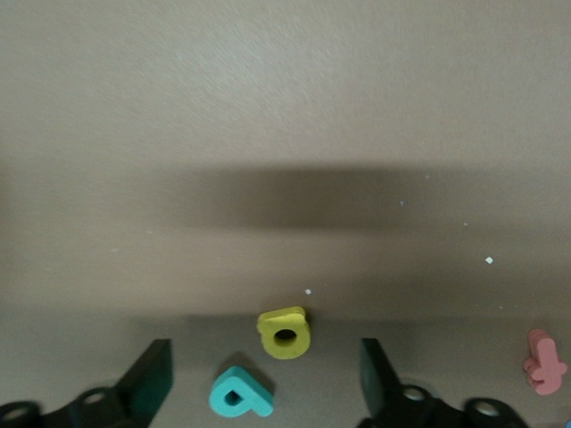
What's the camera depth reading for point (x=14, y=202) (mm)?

~166 mm.

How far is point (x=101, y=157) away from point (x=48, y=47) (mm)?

~50 mm.

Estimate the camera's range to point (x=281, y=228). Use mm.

~167 mm.

